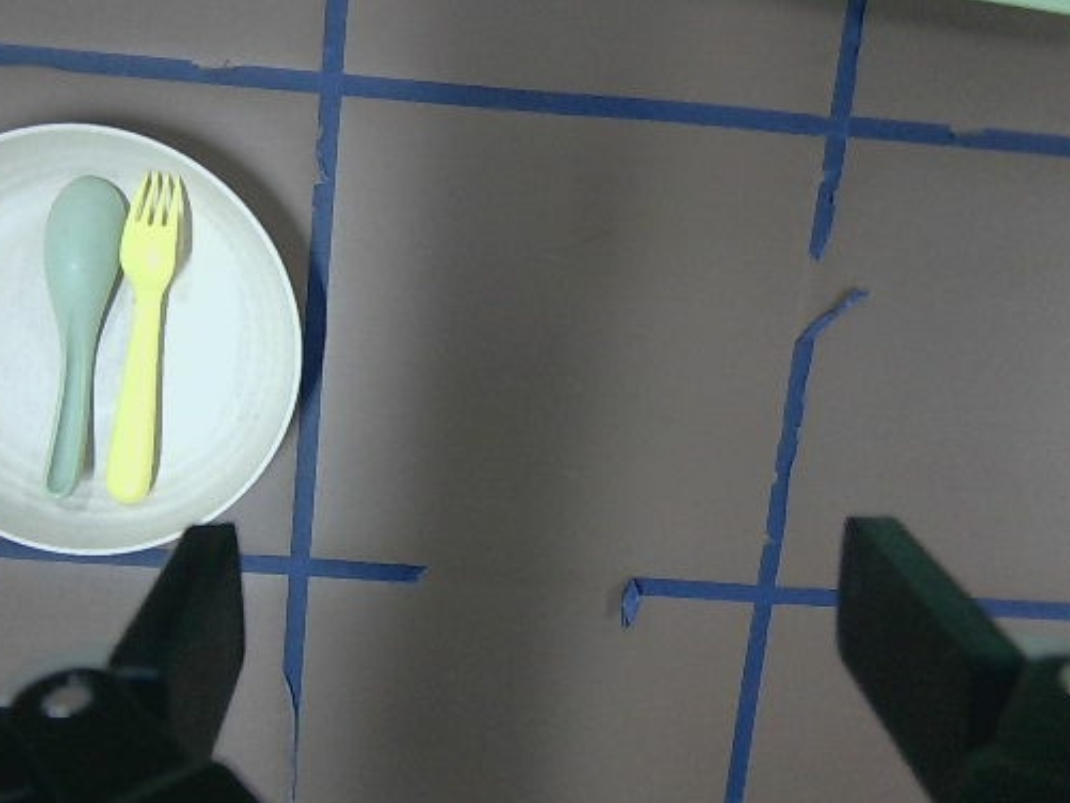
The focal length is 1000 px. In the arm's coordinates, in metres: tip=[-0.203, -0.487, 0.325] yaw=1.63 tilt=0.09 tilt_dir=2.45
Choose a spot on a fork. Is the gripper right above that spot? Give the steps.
Fork: pixel (156, 206)
Where the gripper would land: (463, 291)
Offset right in the picture ≈ -0.139 m
Offset up in the picture ≈ 0.045 m
Picture right, in the arm's axes = (cos(yaw), sin(yaw)) = (cos(1.63), sin(1.63)) = (-0.059, 0.998)
Picture up, in the arm's axes = (-sin(yaw), cos(yaw)) = (-0.998, -0.059)
Move = offset right × picture right + offset up × picture up = -0.139 × (-0.059, 0.998) + 0.045 × (-0.998, -0.059) = (-0.037, -0.141) m
New position = tip + move = (-0.203, -0.487) + (-0.037, -0.141) = (-0.240, -0.628) m
Length of the move = √((-0.037)² + (-0.141)²) = 0.146 m
Lined up (within 0.02 m)? 0.146 ≥ 0.02, so no
